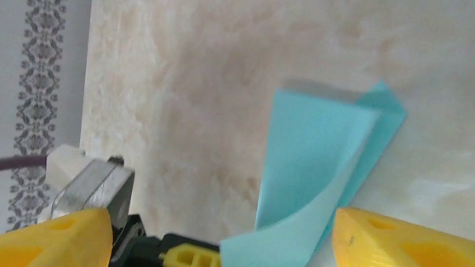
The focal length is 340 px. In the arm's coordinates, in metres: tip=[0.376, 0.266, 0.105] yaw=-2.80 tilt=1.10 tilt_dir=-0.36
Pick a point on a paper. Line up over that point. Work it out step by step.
Paper: at (327, 144)
Where the gripper would land: (400, 198)
Offset right in the picture ~ -0.036 m
Offset up in the picture ~ 0.024 m
Picture right, in the arm's axes = (cos(yaw), sin(yaw)) = (cos(-2.80), sin(-2.80)) = (-0.942, -0.335)
Picture up, in the arm's axes = (-sin(yaw), cos(yaw)) = (0.335, -0.942)
Move = offset right * picture right + offset up * picture up = -0.036 * (-0.942, -0.335) + 0.024 * (0.335, -0.942) = (0.042, -0.011) m
Goal = tip + move = (0.376, 0.266) + (0.042, -0.011) = (0.418, 0.255) m
Distance to move = sqrt(0.042**2 + (-0.011)**2) = 0.043 m
Lined up before moving (within 0.02 m)? 0.043 >= 0.02, so no
